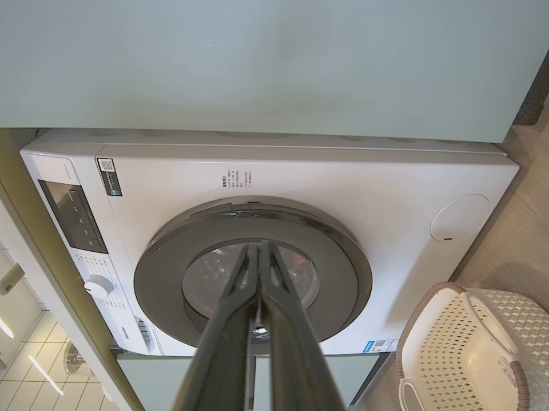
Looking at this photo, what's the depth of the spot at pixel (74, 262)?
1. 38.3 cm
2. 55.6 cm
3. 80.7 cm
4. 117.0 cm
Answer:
2
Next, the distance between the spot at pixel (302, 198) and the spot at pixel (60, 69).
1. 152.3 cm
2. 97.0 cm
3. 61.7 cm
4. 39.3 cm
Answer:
4
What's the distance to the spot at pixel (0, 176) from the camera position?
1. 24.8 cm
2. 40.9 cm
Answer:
2
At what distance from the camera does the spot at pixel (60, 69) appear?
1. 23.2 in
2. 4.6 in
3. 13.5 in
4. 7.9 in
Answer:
3
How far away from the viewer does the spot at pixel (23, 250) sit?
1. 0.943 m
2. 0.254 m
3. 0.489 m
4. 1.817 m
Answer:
3
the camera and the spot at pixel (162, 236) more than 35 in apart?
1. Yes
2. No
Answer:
2
